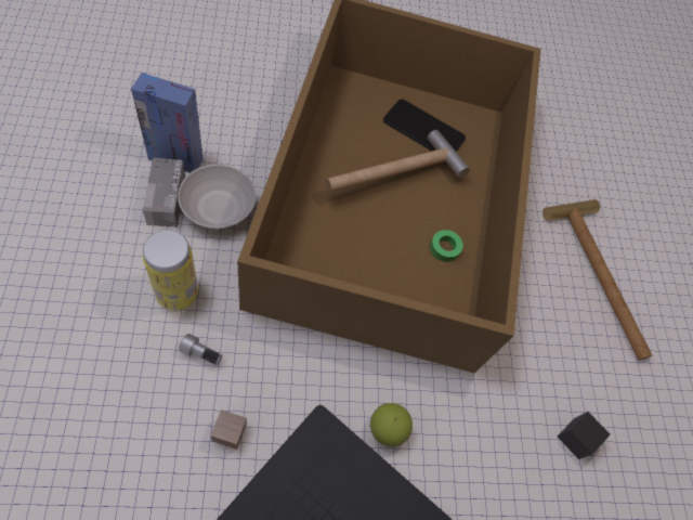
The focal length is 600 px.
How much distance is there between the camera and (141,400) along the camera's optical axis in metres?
0.893

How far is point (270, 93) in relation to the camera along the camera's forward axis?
121.2 cm

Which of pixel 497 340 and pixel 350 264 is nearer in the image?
pixel 497 340

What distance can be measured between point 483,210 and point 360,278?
289mm

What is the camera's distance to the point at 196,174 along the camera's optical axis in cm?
105.5

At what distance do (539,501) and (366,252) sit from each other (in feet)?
1.580

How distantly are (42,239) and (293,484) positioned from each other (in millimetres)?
573

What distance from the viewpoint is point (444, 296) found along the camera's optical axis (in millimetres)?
1043

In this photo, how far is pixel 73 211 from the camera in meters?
1.025

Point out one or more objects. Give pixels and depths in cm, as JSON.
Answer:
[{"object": "jar", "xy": [170, 269], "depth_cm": 84.5}, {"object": "cube", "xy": [584, 436], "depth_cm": 91.3}, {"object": "hammer", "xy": [600, 269], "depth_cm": 109.1}, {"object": "box", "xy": [164, 193], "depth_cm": 101.3}]

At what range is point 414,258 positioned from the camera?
3.514ft

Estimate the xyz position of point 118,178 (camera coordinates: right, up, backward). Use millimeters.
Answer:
(-407, 146, -1069)

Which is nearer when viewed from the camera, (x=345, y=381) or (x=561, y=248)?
(x=345, y=381)

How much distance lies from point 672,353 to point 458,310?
39.0 cm

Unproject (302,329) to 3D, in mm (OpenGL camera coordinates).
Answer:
(-72, -114, -981)

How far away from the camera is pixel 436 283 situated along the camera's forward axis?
3.455 feet

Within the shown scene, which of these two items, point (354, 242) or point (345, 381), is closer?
point (345, 381)

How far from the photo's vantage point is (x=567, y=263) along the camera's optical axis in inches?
43.88
